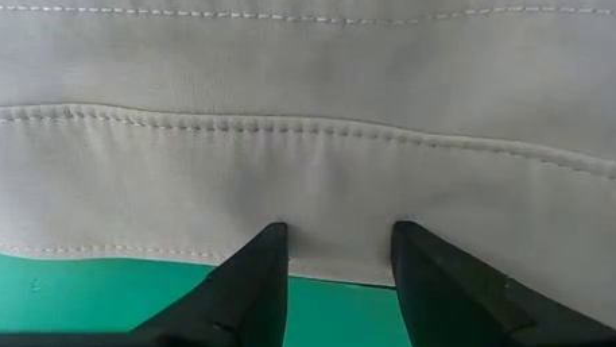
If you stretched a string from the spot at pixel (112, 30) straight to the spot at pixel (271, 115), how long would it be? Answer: roughly 4.2cm
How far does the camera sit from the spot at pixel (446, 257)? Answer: Roughly 8.3cm.
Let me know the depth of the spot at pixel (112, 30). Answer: Close to 10.2cm.
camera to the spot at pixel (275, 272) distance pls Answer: 8.3cm from the camera.
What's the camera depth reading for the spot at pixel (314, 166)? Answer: Around 10.6cm.
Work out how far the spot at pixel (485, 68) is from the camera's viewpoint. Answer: The depth is 9.5cm.
